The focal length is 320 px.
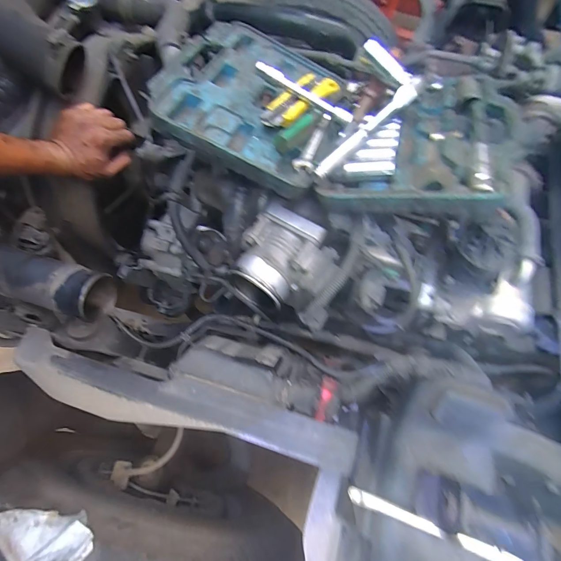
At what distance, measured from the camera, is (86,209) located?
0.563m

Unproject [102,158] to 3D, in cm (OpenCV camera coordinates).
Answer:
(-27.3, -18.7, 49.1)

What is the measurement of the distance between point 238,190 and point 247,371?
22.0 centimetres

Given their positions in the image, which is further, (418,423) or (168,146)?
(168,146)

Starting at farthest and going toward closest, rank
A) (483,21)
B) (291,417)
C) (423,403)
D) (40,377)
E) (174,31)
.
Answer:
(483,21), (174,31), (40,377), (291,417), (423,403)

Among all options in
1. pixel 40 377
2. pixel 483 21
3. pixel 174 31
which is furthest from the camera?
pixel 483 21

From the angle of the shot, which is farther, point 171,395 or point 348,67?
point 348,67

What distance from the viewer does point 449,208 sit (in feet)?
0.979

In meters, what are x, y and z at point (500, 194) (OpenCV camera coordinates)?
(0.193, -0.075, 0.281)

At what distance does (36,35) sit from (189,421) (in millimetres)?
522

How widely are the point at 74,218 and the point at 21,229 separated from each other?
103mm

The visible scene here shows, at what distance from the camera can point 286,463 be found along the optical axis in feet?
3.130

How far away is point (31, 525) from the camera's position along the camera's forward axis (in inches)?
15.78

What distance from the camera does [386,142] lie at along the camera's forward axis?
0.355 meters

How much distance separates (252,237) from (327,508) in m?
0.331

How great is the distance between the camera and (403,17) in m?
1.572

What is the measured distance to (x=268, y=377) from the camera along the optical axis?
0.398m

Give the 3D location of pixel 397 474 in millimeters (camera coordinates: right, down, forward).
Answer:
(114, 188, 311)

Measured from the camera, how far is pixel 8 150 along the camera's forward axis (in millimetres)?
393

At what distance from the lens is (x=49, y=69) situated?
44.0 centimetres

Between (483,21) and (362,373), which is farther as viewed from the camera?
(483,21)

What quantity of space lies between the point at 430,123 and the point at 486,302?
252 millimetres

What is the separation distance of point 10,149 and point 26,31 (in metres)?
0.164
